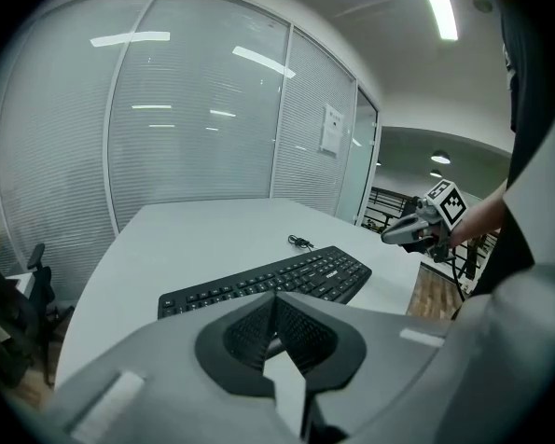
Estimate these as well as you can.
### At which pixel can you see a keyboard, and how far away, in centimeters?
267,281, 25.5cm

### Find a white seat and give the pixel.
Not in view

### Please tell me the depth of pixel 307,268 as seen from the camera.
About 30.8cm

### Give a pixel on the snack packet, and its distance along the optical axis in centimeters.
Snack packet not visible

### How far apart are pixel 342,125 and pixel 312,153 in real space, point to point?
About 63.0cm

